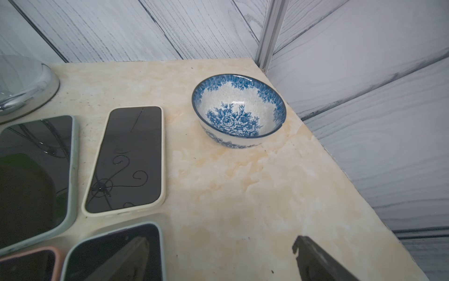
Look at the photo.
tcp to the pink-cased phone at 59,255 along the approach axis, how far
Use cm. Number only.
1.3
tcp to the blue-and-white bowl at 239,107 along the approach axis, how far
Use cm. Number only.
17.4
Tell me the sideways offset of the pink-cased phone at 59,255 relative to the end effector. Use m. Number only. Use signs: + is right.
-0.131
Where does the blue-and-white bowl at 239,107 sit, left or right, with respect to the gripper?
right
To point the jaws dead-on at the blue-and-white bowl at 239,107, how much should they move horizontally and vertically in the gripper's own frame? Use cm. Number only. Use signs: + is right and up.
2.4, 3.2
